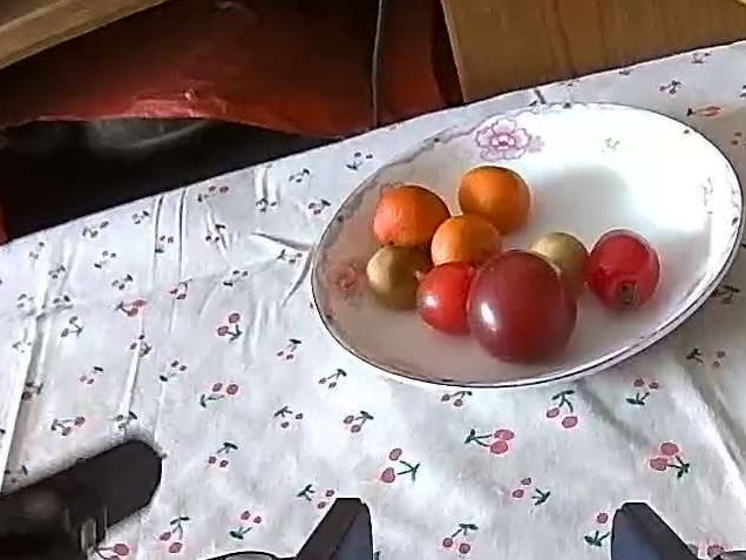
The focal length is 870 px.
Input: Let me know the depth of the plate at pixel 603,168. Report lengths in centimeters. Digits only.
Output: 41.0
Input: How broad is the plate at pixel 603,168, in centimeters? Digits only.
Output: 18.1
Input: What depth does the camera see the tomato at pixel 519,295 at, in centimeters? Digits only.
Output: 31.6
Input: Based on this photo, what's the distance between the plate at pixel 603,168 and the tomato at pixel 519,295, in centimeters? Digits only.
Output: 12.1
